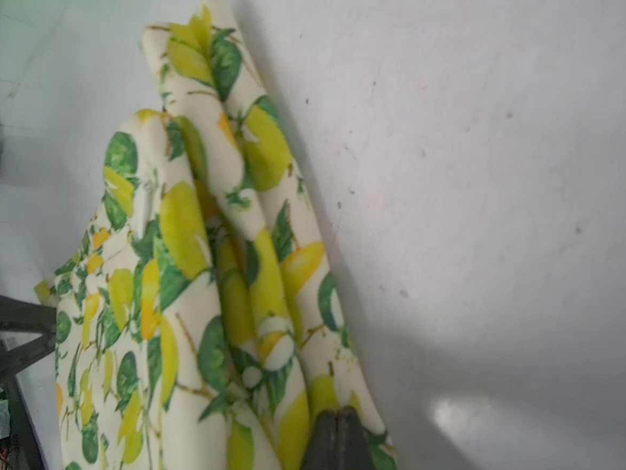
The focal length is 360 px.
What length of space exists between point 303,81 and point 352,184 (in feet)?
0.123

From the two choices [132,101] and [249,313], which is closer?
[249,313]

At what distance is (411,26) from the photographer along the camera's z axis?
90 millimetres

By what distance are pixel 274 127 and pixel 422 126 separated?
0.153ft

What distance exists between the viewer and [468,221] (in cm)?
8.4

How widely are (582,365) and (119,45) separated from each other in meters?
0.254

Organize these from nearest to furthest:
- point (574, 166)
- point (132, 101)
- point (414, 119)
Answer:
point (574, 166)
point (414, 119)
point (132, 101)

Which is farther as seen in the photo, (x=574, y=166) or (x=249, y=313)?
(x=249, y=313)

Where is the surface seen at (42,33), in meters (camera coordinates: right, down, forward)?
(-0.234, -0.165, 0.323)

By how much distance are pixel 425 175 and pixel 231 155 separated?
2.22 inches

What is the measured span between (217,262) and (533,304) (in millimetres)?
85

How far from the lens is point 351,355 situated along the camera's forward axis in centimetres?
10.3

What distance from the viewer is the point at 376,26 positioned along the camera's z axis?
0.097 m

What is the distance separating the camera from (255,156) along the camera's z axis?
11.4 cm

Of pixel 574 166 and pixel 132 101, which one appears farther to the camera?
pixel 132 101

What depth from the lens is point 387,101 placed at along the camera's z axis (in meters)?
0.095

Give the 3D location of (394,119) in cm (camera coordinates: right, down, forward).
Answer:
(2.2, -2.9, 9.5)

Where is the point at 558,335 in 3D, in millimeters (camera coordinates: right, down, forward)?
(52, 20, 73)

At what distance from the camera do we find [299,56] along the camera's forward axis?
0.383 feet

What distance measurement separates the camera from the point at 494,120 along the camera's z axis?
0.078 metres

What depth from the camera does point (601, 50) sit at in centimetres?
6.4

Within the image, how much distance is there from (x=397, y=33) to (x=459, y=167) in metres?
0.038

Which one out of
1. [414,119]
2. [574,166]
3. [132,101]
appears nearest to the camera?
[574,166]
